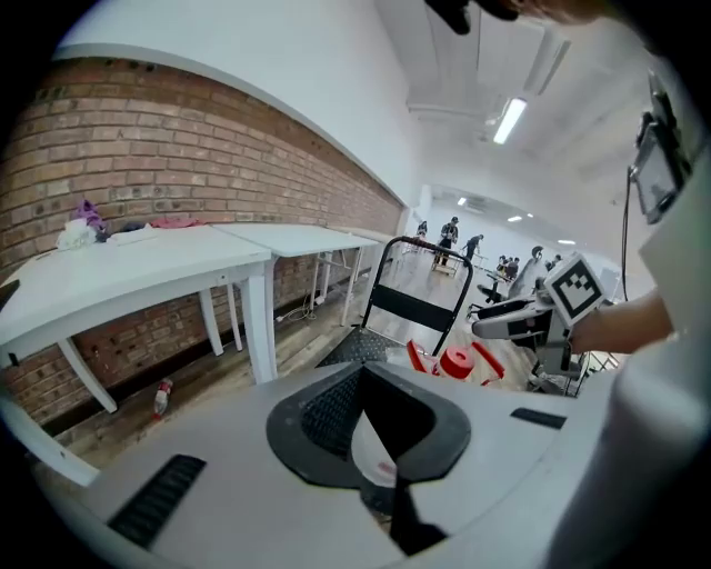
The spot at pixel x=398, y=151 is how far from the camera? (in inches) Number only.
78.9
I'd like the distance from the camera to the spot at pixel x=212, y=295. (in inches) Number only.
30.0
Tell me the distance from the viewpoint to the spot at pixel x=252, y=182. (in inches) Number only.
29.8
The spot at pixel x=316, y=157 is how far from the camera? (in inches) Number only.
42.0
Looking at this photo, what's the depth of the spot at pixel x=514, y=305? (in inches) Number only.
9.1
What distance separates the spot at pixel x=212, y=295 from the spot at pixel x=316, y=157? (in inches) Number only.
46.1
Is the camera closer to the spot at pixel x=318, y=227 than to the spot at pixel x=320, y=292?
Yes
